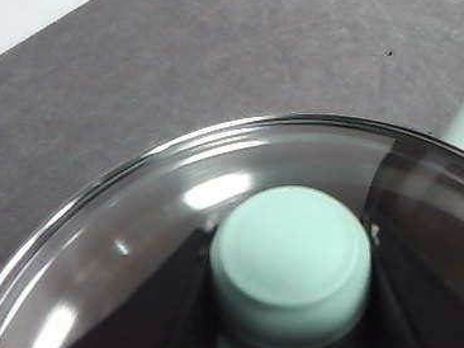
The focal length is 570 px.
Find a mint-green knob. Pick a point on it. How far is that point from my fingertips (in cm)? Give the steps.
Where the fingertips would meet: pixel (295, 235), depth ~ 12.3 cm
Mint-green knob: pixel (290, 268), depth ~ 10.2 cm
Ahead = object depth - fingertip depth = 10.2 - 12.3 = -2.1 cm
Right of the fingertips ~ -0.1 cm
Down from the fingertips ~ 0.1 cm
Distance = sqrt(ahead**2 + right**2 + down**2) = sqrt((-2.1)**2 + (-0.1)**2 + 0.1**2) = 2.1 cm
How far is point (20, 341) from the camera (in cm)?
14.5
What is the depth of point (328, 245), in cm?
10.6
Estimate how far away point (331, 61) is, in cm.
44.8
